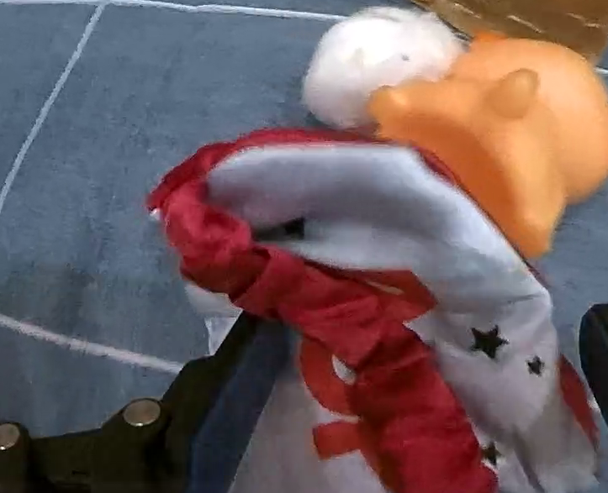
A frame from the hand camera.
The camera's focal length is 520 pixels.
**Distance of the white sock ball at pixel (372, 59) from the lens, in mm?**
~121 millimeters

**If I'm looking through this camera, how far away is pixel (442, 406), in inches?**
~3.9 inches

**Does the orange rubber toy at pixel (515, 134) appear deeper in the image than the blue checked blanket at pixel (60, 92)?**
nope

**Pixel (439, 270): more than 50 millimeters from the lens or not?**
yep

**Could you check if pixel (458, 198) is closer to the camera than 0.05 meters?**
nope

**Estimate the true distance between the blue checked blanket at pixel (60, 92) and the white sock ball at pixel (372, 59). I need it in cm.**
~11.4 centimeters

